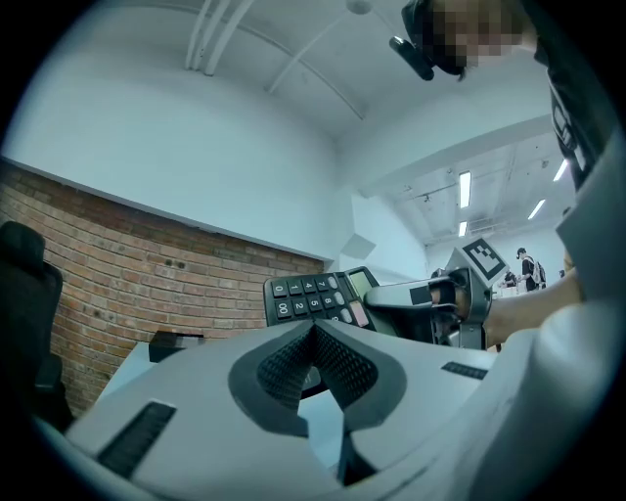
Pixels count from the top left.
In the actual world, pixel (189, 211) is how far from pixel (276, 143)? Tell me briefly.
Going straight from pixel (189, 211) to pixel (276, 143) covers 88.4 cm.
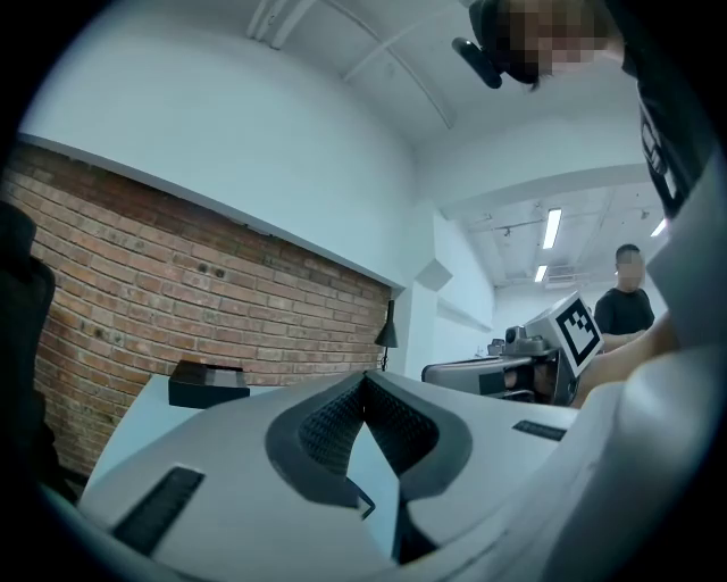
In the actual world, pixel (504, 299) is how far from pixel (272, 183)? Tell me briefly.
Going straight from pixel (504, 299) to pixel (272, 183) covers 664.9 cm.
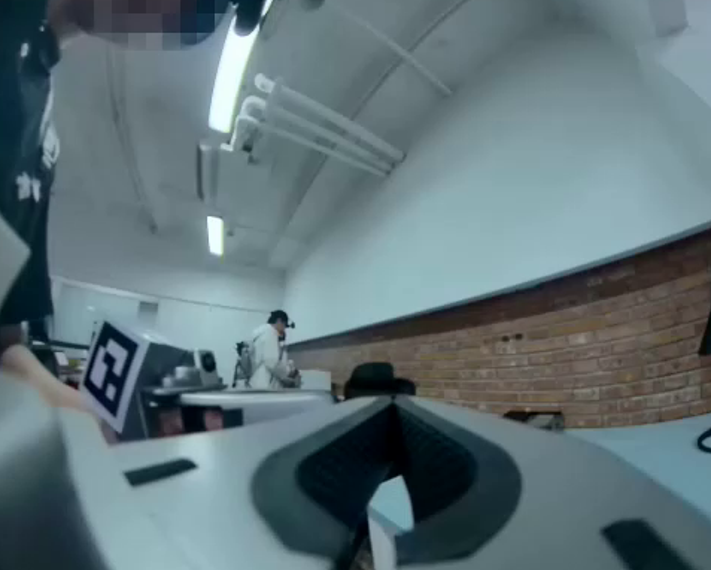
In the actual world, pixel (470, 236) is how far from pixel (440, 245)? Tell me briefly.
Going straight from pixel (470, 236) to pixel (440, 245) covers 20.4 cm.
